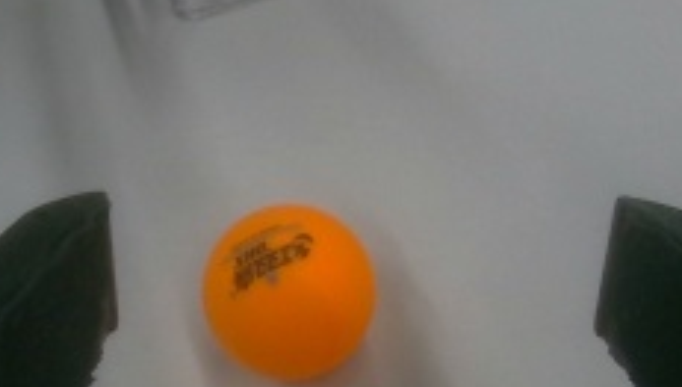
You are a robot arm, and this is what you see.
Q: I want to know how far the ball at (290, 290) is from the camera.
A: That's 13.0 centimetres.
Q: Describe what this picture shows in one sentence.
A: An orange ball with dark printing on it rests on a pale surface between two dark gripper fingers, with part of a clear object at the top edge.
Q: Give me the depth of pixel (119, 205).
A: The camera is 19.4 centimetres from pixel (119, 205).
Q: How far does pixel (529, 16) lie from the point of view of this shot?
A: Pixel (529, 16) sits about 23.5 centimetres away.
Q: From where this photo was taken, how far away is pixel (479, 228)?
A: Depth: 18.3 centimetres.
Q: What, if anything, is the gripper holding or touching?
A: The gripper isn't holding anything; its jaws are open.
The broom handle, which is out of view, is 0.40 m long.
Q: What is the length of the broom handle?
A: 0.40 m
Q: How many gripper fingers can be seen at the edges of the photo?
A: Two
